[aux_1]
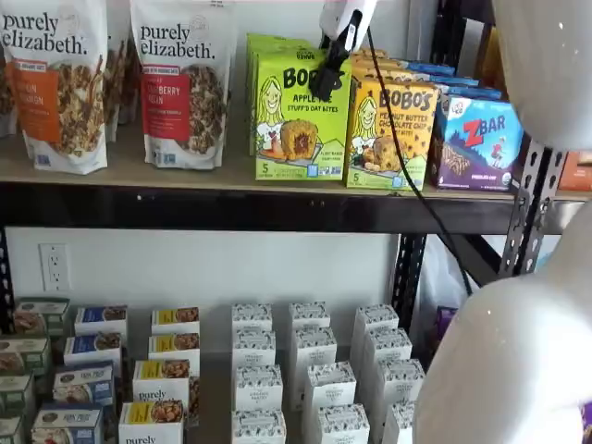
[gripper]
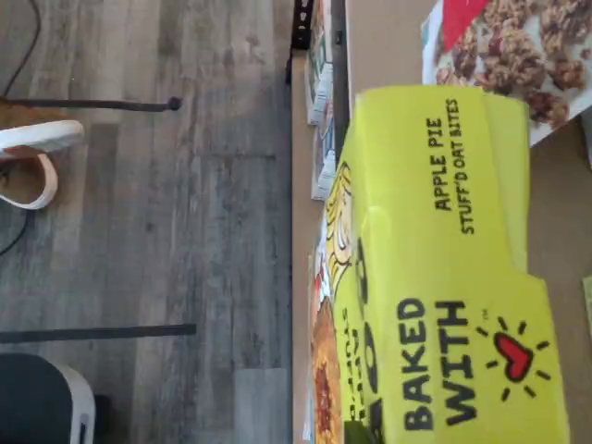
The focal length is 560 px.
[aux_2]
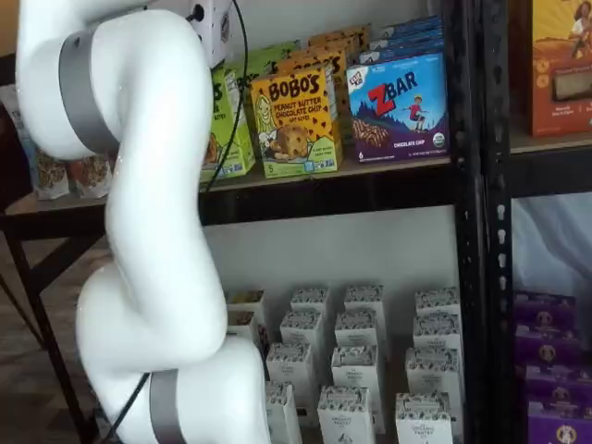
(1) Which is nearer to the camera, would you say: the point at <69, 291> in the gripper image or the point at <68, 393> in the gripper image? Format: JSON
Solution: {"result": "point at <68, 393> in the gripper image"}
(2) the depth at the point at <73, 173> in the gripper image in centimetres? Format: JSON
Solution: {"result_cm": 110.8}
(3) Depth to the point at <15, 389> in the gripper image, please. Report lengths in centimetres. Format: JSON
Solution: {"result_cm": 64.8}
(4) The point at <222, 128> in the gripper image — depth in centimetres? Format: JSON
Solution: {"result_cm": 116.4}
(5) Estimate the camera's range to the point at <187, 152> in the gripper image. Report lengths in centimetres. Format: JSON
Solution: {"result_cm": 114.0}
